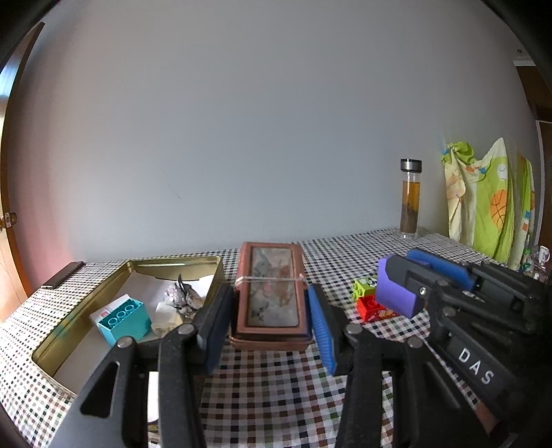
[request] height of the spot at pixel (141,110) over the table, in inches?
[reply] 15.0 inches
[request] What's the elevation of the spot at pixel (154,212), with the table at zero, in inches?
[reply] 4.3 inches
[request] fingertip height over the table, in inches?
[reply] 4.3 inches
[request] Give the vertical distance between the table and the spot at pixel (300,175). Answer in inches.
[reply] 6.4 inches
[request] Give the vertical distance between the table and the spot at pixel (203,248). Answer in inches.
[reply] 0.0 inches
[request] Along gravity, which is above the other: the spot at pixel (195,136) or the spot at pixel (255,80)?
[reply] The spot at pixel (255,80)
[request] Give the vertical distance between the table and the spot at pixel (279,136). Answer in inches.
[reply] 10.3 inches
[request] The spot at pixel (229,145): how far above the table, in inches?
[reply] 9.7 inches
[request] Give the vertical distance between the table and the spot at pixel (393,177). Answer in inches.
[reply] 6.2 inches
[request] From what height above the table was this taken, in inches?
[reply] 7.2 inches
